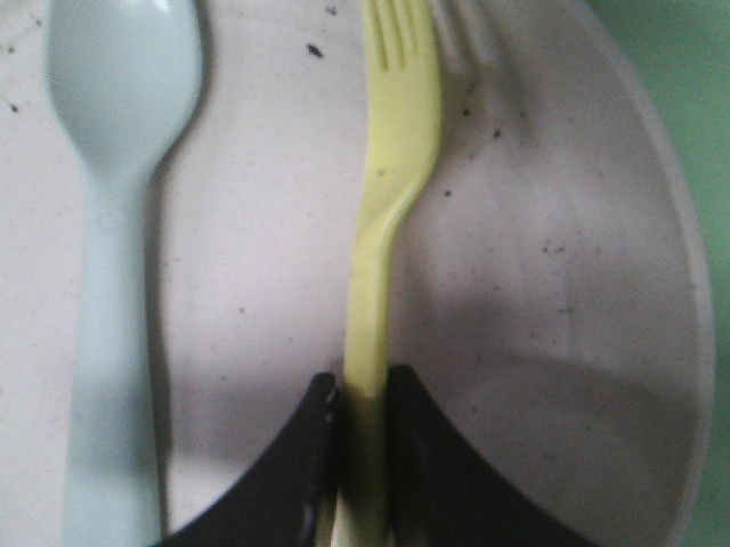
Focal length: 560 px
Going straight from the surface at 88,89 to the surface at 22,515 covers 97 mm.
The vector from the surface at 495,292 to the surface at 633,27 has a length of 63 mm.
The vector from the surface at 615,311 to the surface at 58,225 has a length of 121 mm.
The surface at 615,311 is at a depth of 113 mm.
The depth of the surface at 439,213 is 124 mm.
